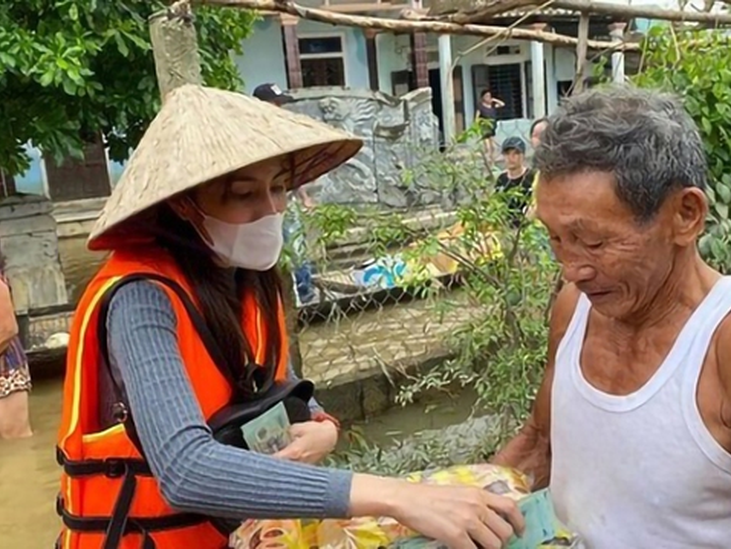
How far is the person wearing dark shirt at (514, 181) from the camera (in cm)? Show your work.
Opposite edges: (525, 143), (512, 223)
Real size ≈ 29.5 cm
Apparent size = sqrt((525 - 512)^2 + (223 - 143)^2) = 81 px
Focal length ≈ 890 px
Depth = focal length * real size / apparent size = 890 * 29.5 / 81 = 324.1 cm
